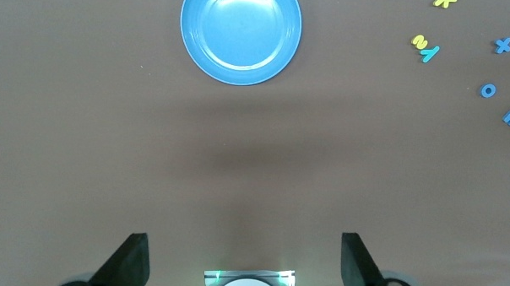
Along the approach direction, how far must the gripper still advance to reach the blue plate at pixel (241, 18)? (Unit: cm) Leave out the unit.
40.1
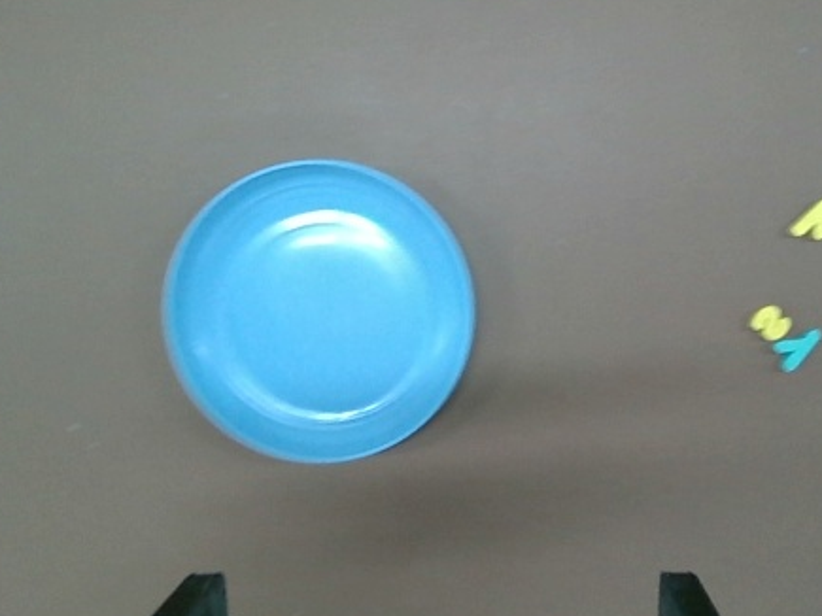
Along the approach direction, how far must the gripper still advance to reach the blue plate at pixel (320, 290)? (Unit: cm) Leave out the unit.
33.2
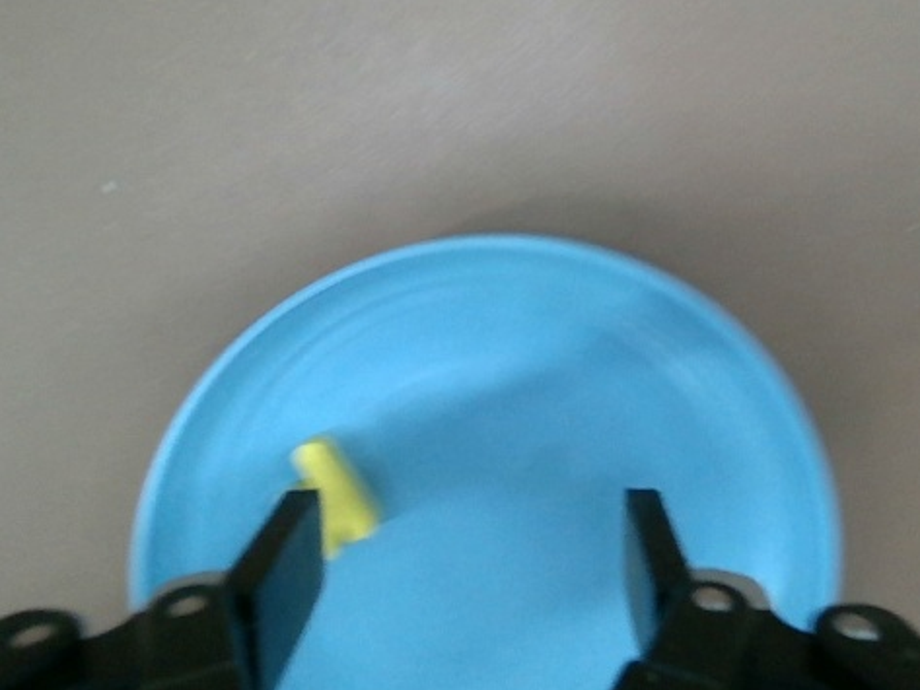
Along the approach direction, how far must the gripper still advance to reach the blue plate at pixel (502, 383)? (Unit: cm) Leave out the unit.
6.4
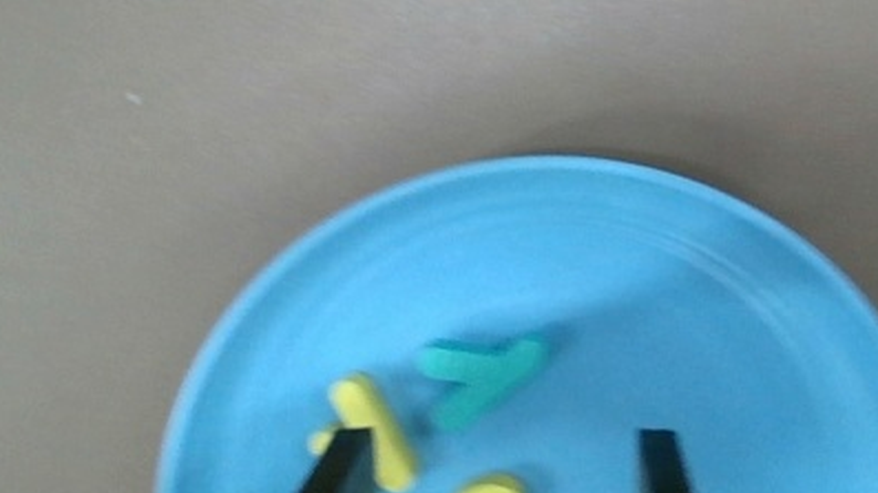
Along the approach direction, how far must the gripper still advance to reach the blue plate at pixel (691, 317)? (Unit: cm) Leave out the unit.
6.4
